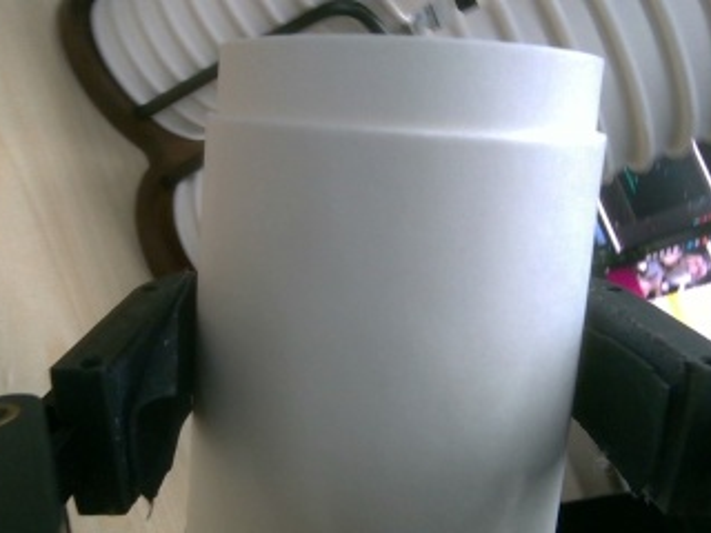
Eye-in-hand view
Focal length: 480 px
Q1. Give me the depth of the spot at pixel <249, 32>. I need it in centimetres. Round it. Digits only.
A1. 20

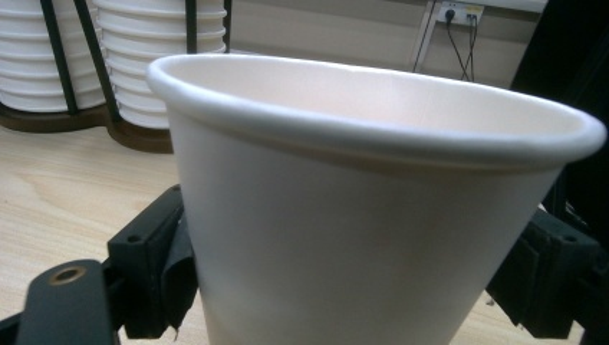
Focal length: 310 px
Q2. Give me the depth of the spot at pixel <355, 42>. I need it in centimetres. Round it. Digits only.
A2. 147

